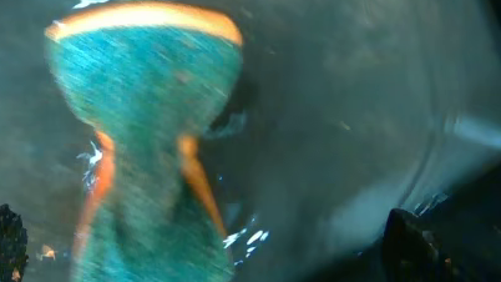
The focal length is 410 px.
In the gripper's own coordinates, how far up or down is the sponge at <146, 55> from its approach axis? You'd move 3.2 centimeters up.
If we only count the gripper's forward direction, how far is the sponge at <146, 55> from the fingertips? 3.2 centimeters from the fingertips.
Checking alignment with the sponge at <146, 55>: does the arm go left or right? For the sponge at <146, 55>, it's left.
